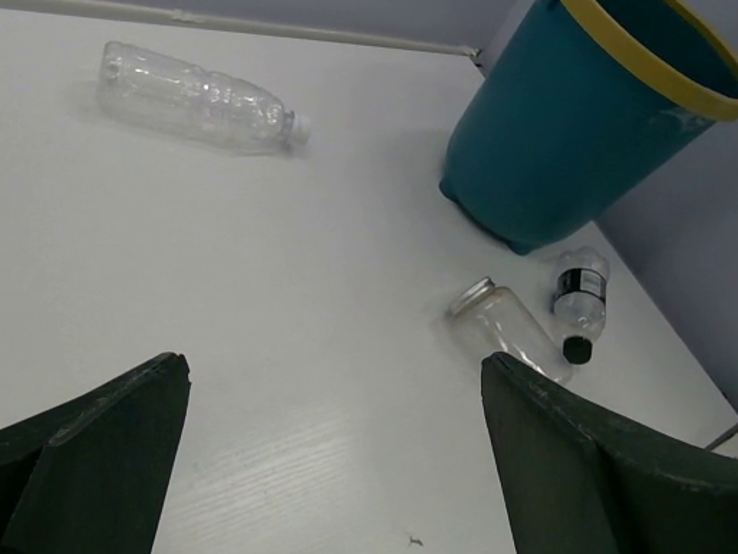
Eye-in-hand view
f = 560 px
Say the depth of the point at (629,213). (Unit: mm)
858 millimetres
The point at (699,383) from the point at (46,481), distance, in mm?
811 millimetres
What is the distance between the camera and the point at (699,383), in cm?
72.7 centimetres
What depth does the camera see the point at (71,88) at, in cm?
54.0 centimetres
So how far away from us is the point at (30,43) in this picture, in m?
0.549 metres
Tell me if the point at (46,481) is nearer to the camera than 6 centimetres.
no
